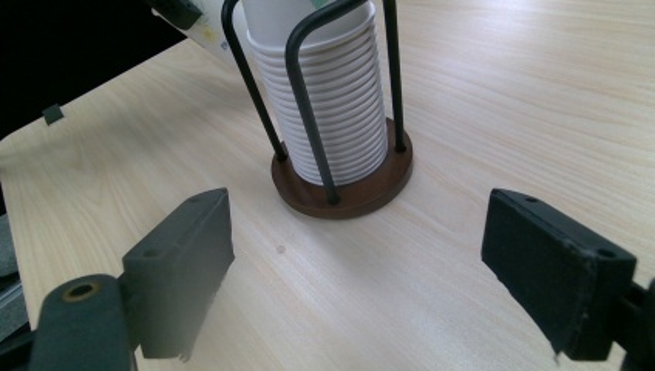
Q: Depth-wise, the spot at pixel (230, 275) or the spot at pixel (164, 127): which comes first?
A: the spot at pixel (230, 275)
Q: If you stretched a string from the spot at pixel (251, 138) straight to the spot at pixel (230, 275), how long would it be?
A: 5.4 inches
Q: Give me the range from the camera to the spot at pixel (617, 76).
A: 10.3 inches
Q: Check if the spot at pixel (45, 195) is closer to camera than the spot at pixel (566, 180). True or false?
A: false
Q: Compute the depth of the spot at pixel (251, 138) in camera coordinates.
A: 12.1 inches
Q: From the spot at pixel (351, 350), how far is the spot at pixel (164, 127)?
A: 11.6 inches
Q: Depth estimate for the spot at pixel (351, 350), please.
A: 6.8 inches
